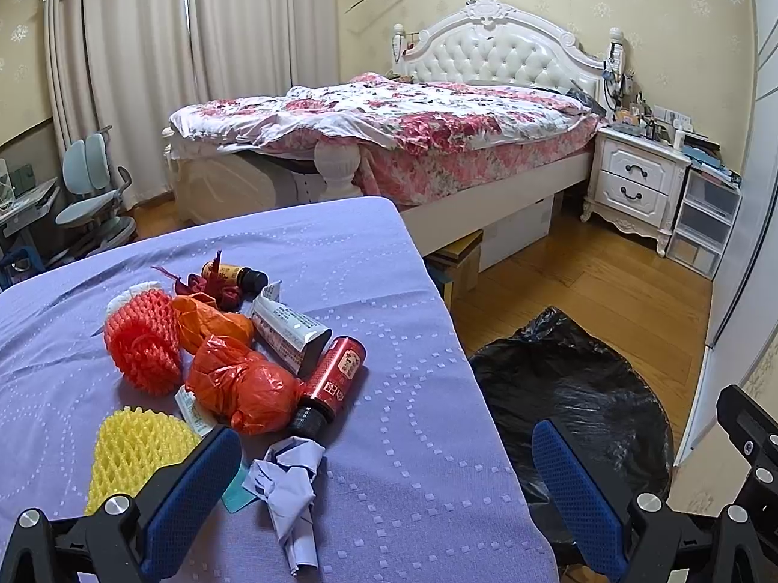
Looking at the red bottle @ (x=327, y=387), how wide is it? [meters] 0.02
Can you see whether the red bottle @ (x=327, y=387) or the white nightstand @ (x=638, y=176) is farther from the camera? white nightstand
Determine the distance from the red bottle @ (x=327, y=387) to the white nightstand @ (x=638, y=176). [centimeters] 196
